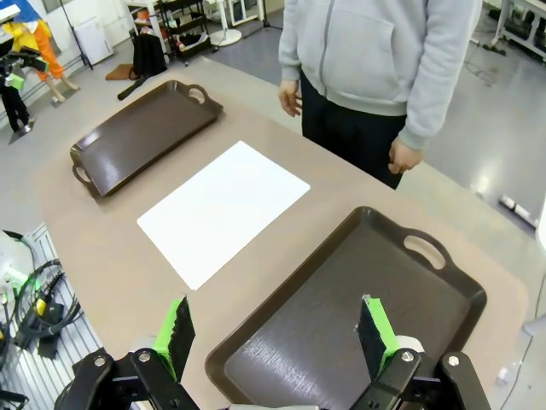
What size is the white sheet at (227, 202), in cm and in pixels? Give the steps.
True size ≈ 29.4 cm
Endpoints: (164, 257), (274, 163)
Size in pixels = √((274 - 164)² + (257 - 163)²) = 145 px
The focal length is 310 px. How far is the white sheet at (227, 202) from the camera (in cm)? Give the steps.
Depth = focal length × true size / size in pixels = 310 × 29.4 / 145 = 62.9 cm
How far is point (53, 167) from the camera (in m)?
0.74
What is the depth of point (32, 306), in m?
0.60
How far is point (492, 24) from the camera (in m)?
3.28
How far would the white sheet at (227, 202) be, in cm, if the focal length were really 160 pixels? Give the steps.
Depth = focal length × true size / size in pixels = 160 × 29.4 / 145 = 32.4 cm
